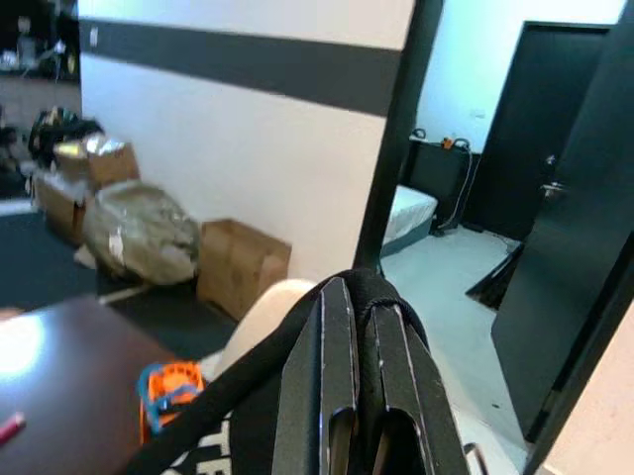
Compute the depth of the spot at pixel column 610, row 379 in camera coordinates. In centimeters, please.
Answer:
116 cm
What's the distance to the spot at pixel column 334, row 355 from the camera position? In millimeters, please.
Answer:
76 mm
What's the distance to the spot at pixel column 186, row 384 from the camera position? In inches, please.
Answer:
19 in
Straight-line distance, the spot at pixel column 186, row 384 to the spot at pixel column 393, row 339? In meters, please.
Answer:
0.45 m
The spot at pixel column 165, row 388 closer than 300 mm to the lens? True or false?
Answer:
false
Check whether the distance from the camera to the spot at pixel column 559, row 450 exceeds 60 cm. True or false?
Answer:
true
